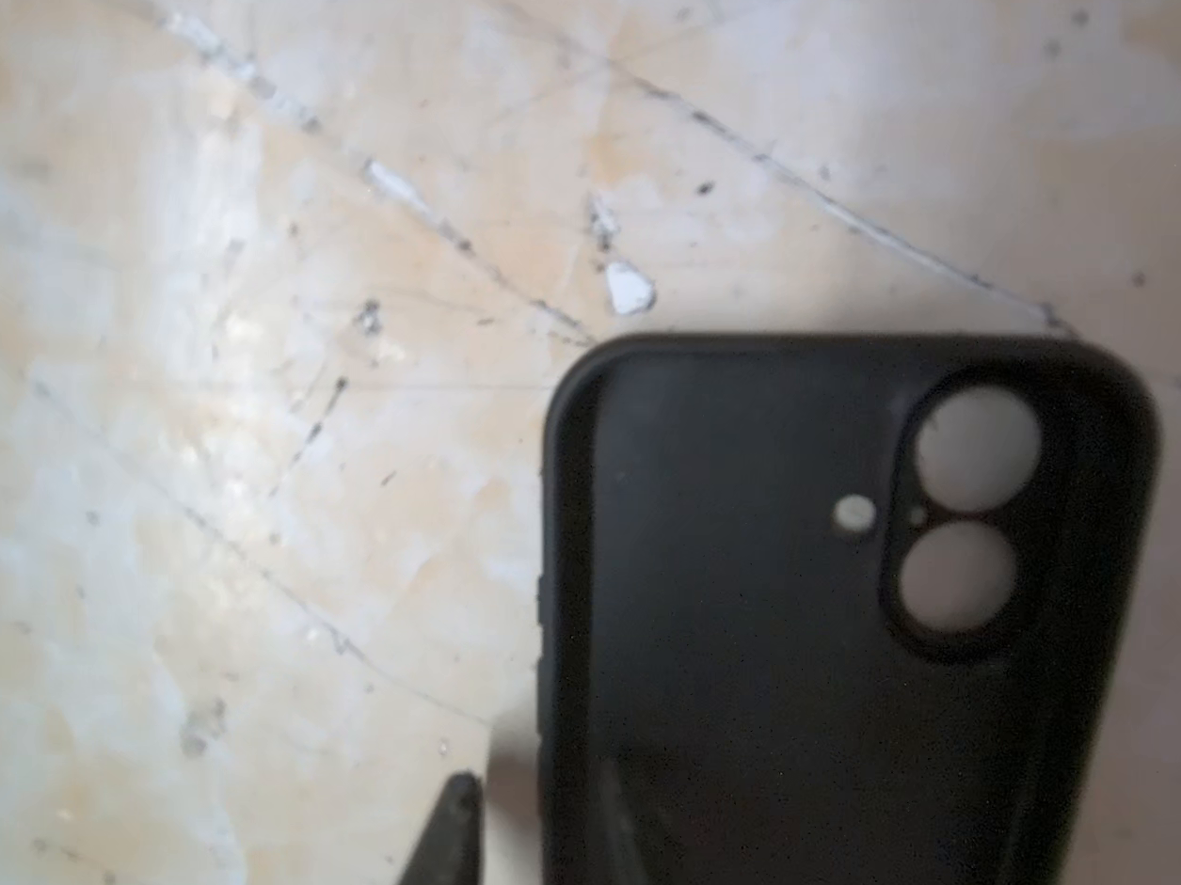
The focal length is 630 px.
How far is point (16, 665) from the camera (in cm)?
10.2
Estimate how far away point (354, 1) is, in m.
0.079
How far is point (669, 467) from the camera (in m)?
0.089
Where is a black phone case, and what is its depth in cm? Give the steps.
Location: (858, 761)
Opposite edges: (541, 685), (1104, 690)
Size in pixels = sqrt((1104 - 541)**2 + (690 - 685)**2) = 563 px
Physical size ~ 8.2 cm
Distance from the camera = focal length * physical size / size in pixels = 630 * 8.2 / 563 = 9.2 cm
